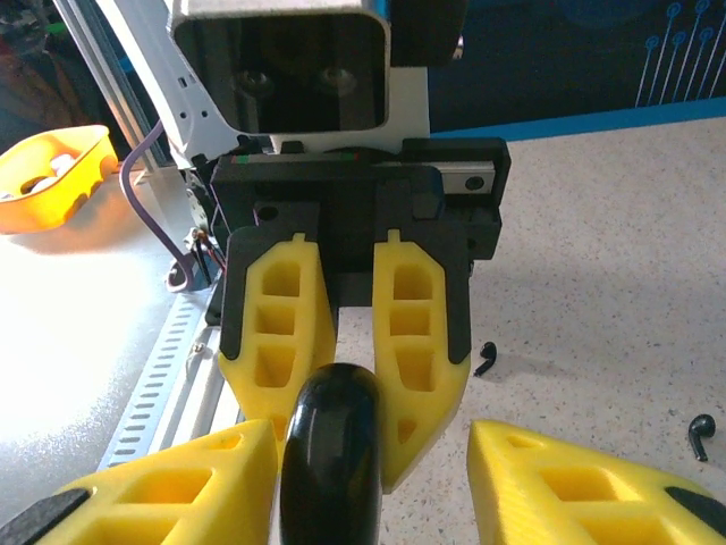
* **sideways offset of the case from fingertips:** Left by 8 mm.
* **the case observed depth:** 83 mm.
